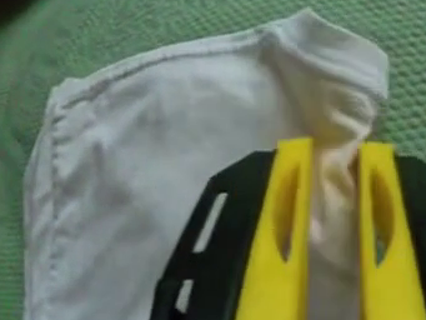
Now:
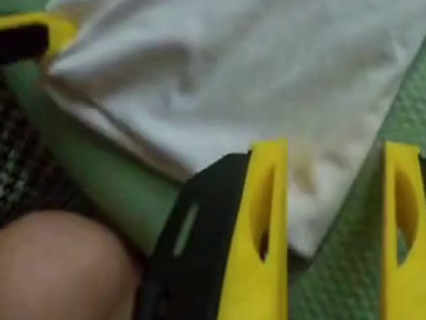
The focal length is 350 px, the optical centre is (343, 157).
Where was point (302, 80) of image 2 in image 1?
out of view
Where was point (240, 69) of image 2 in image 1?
out of view
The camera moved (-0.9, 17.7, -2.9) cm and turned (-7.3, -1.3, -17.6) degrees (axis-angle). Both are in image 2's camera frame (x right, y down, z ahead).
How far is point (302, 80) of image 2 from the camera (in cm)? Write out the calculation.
Same point in image 1: out of view, so can't triangulate
Estimated depth ≈ 18.5 cm
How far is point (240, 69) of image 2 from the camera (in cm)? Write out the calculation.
Same point in image 1: out of view, so can't triangulate
Estimated depth ≈ 18.8 cm
